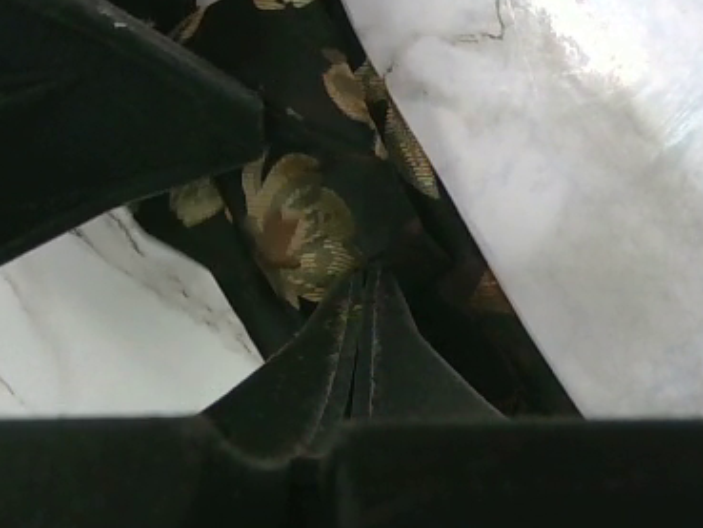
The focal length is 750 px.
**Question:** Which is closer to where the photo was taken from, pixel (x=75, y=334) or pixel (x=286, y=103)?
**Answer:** pixel (x=286, y=103)

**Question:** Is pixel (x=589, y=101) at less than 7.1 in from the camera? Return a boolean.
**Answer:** True

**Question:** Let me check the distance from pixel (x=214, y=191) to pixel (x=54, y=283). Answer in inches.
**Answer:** 2.4

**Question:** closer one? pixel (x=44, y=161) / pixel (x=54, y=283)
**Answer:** pixel (x=44, y=161)

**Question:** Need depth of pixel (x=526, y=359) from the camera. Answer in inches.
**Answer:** 6.0

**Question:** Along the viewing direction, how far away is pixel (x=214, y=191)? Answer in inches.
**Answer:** 5.9

